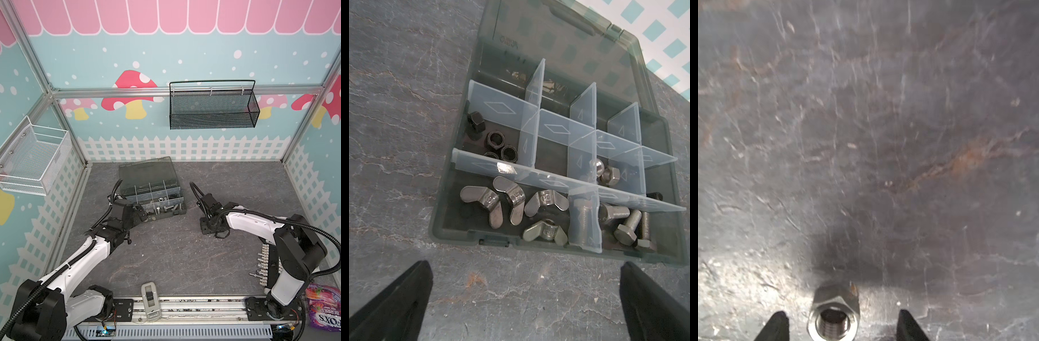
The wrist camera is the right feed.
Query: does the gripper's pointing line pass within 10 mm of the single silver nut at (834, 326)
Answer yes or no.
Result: no
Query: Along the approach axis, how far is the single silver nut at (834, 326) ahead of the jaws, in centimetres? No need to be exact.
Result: 2 cm
